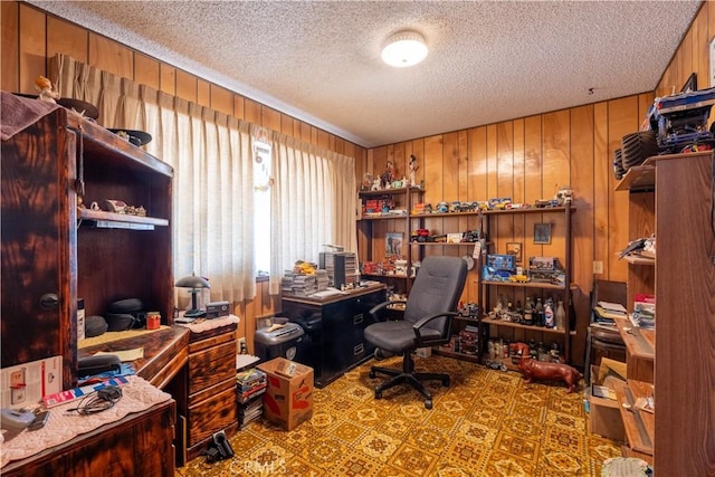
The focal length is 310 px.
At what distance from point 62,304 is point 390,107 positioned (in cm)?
279

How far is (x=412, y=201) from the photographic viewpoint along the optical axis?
395 centimetres

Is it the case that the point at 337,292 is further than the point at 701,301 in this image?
Yes

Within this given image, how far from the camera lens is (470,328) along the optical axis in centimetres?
327

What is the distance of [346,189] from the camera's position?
3834 millimetres

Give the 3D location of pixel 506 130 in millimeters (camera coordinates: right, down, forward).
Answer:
(1591, -1156, 3328)

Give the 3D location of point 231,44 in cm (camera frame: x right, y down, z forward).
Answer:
(-80, -124, 198)

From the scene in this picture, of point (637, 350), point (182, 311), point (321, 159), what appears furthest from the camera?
point (321, 159)

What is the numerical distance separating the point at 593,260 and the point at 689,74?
160cm

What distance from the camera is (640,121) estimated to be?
107 inches

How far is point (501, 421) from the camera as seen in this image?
6.97 ft

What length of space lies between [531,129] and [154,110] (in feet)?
11.0

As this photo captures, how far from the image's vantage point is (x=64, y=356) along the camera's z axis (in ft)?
3.34

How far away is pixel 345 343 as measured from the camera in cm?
291

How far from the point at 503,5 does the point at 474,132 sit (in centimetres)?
194

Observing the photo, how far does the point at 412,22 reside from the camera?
5.90 ft

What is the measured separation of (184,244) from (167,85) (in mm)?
1120

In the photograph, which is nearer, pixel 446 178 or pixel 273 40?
pixel 273 40

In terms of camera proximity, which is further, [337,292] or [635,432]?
[337,292]

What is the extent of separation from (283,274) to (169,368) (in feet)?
5.03

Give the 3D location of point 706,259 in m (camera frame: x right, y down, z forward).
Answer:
(1.25, 0.08, 1.11)

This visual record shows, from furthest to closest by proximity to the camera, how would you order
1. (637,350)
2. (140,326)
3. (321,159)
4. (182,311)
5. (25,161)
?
(321,159), (182,311), (140,326), (637,350), (25,161)

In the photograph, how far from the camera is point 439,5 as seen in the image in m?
1.66
